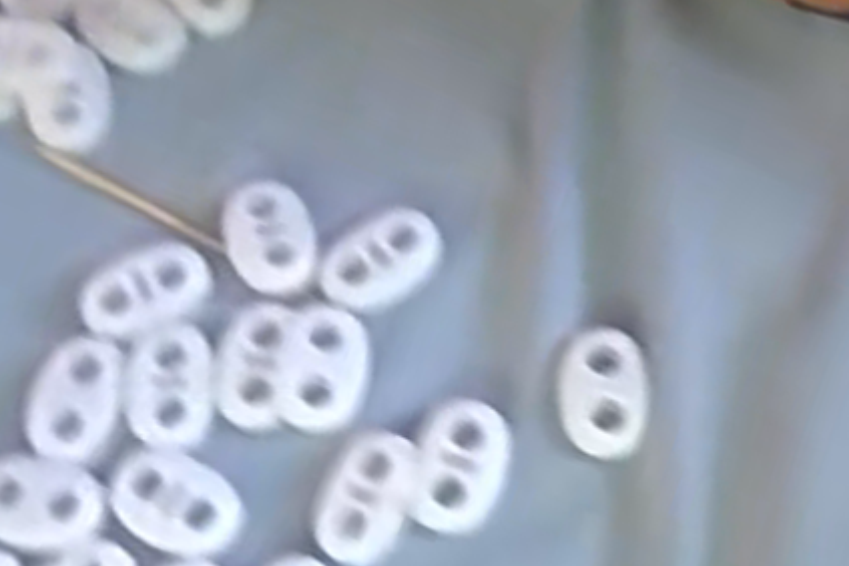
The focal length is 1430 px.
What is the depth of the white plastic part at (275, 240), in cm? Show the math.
Opposite edges: (270, 180), (270, 297)
Real size: about 2.1 cm
Apparent size = 297 - 180 = 117 px
Depth = focal length * real size / apparent size = 1430 * 2.1 / 117 = 25.7 cm
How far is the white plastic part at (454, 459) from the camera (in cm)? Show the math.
Opposite edges: (460, 400), (460, 536)
Real size: about 2.2 cm
Apparent size = 536 - 400 = 136 px
Depth = focal length * real size / apparent size = 1430 * 2.2 / 136 = 23.1 cm
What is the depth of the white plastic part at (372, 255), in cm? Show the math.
Opposite edges: (324, 298), (436, 226)
Real size: about 2.3 cm
Apparent size = sqrt((436 - 324)^2 + (298 - 226)^2) = 133 px
Depth = focal length * real size / apparent size = 1430 * 2.3 / 133 = 24.7 cm
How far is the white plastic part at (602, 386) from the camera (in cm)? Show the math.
Opposite edges: (602, 327), (602, 462)
Real size: about 2.3 cm
Apparent size = 462 - 327 = 135 px
Depth = focal length * real size / apparent size = 1430 * 2.3 / 135 = 24.4 cm
